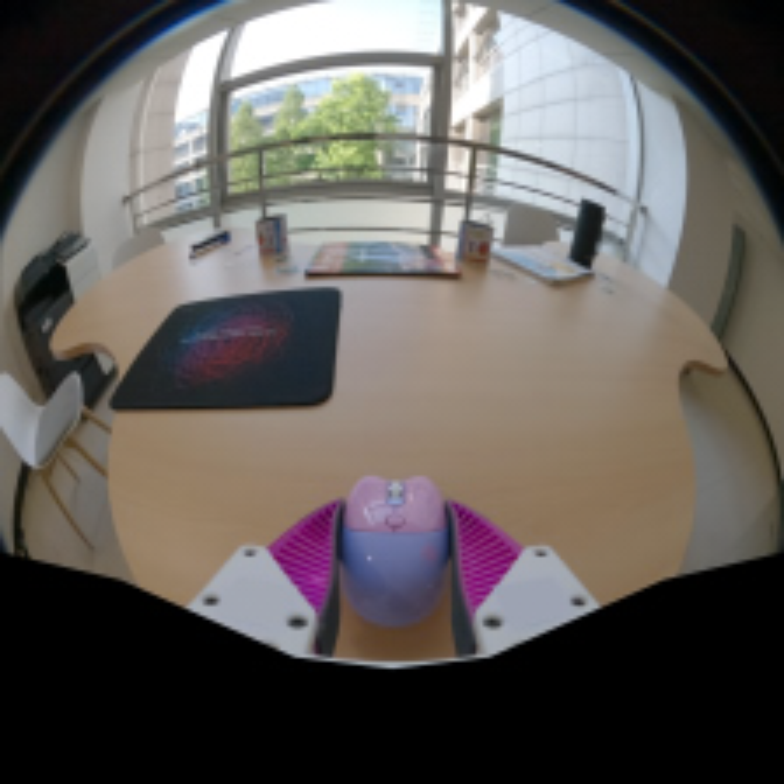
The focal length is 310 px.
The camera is 199 mm above the table.
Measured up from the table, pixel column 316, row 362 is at 0 mm.
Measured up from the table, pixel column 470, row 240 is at 55 mm.
